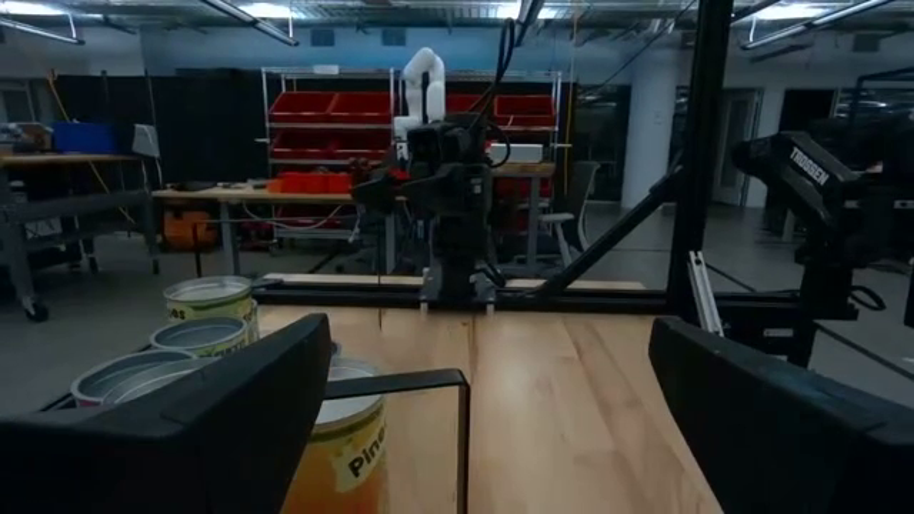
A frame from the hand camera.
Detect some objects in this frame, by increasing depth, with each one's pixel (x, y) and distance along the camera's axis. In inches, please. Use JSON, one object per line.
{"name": "orange pineapple can", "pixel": [342, 469], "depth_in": 8.8}
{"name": "metal tin can", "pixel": [90, 389], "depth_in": 10.3}
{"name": "metal tin can", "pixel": [216, 336], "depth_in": 13.8}
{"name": "metal tin can", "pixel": [224, 296], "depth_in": 15.0}
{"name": "wooden workbench", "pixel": [570, 413], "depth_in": 18.9}
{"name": "gray office chair", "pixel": [569, 227], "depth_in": 119.1}
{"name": "red storage bin", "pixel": [293, 182], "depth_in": 120.3}
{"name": "blue bin", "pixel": [69, 137], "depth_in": 121.4}
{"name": "red storage bin", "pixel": [289, 106], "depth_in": 136.2}
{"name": "red storage bin", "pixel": [347, 107], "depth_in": 137.9}
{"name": "red storage bin", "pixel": [309, 144], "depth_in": 138.1}
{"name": "red storage bin", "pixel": [346, 144], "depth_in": 138.6}
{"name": "red storage bin", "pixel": [509, 110], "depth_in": 144.3}

